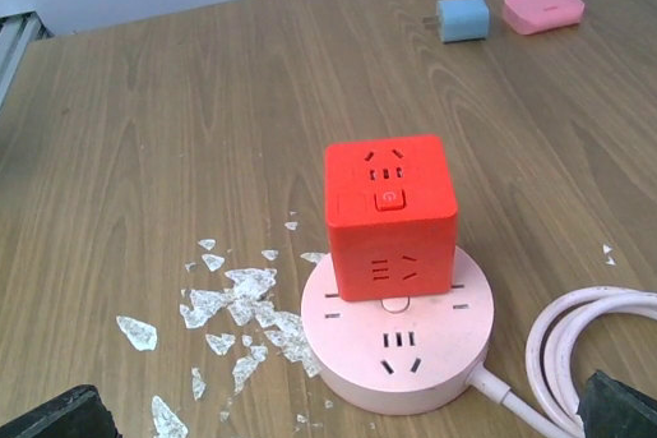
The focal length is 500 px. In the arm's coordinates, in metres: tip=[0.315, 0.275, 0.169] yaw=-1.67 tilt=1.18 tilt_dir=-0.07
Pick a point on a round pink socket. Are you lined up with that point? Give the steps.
Round pink socket: pixel (396, 356)
Spot straight below the gripper: below the image
Gap right in the image: about 0.015 m
Gap up in the image: about 0.079 m
Image right, in the arm's axes = (cos(yaw), sin(yaw)) = (cos(-1.67), sin(-1.67)) = (-0.099, -0.995)
Image up, in the arm's axes = (-sin(yaw), cos(yaw)) = (0.995, -0.099)
Move = gap right * image right + gap up * image up = 0.015 * (-0.099, -0.995) + 0.079 * (0.995, -0.099) = (0.077, -0.023) m
Goal = tip + move = (0.315, 0.275) + (0.077, -0.023) = (0.392, 0.252) m
Length of the move = sqrt(0.077^2 + (-0.023)^2) = 0.080 m
Lined up (within 0.02 m)? 0.080 >= 0.02, so no
